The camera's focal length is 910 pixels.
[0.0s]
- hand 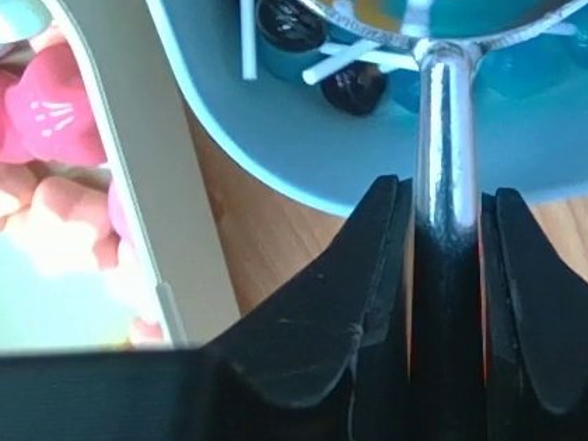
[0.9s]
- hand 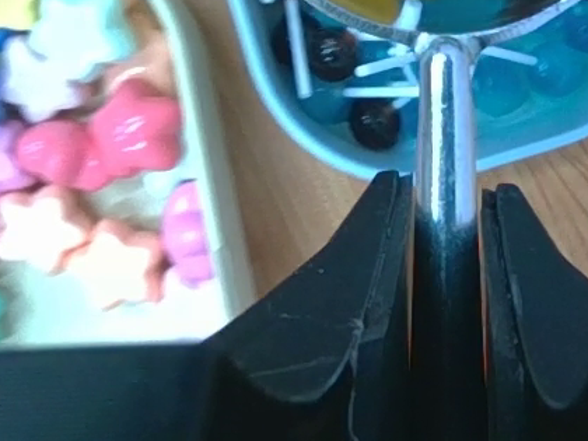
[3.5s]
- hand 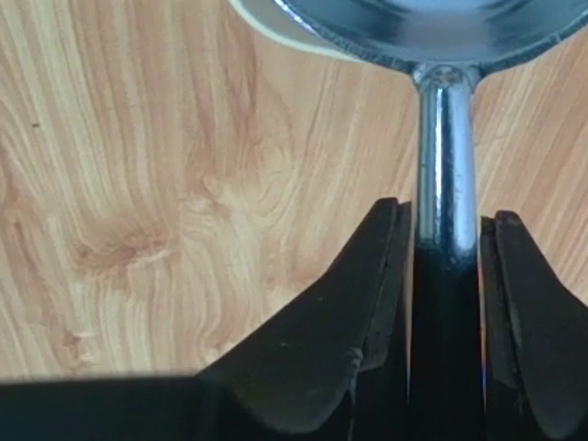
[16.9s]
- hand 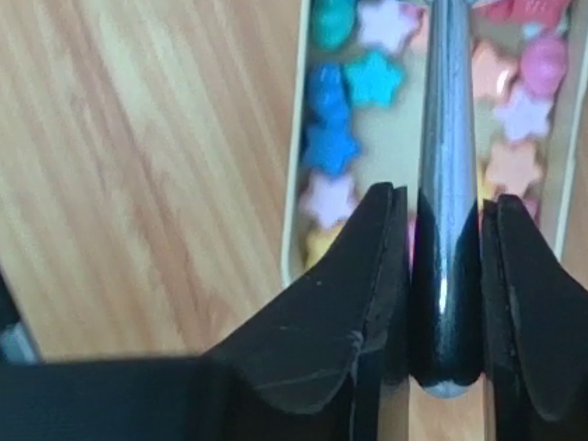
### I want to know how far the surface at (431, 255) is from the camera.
12 cm

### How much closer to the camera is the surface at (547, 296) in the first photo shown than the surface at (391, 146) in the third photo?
29 cm

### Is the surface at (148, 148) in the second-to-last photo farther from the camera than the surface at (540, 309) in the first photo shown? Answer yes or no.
Yes

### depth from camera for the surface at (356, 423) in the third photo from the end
7 cm

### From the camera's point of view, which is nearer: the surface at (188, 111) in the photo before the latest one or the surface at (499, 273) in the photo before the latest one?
The surface at (499, 273) in the photo before the latest one

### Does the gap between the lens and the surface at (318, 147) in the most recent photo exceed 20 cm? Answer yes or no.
Yes

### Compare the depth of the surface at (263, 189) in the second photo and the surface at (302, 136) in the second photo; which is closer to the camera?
The surface at (302, 136) in the second photo

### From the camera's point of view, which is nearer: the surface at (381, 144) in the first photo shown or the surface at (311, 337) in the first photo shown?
The surface at (311, 337) in the first photo shown

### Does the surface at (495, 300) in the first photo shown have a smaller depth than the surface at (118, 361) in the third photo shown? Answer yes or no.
Yes

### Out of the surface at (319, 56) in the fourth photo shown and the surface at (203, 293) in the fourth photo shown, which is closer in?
The surface at (319, 56) in the fourth photo shown

